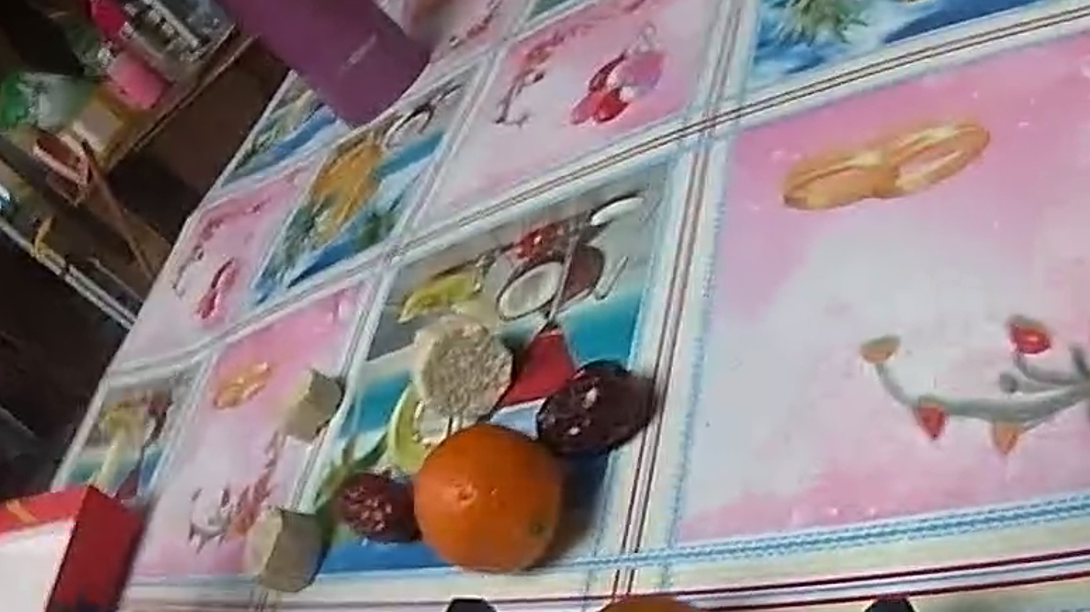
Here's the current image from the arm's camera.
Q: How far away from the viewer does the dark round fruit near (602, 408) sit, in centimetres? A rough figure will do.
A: About 19 cm.
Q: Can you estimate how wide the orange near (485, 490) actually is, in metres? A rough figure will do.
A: About 0.03 m.
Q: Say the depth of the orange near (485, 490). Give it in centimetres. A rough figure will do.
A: About 17 cm.
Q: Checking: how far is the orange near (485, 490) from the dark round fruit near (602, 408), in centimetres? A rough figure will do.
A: About 3 cm.
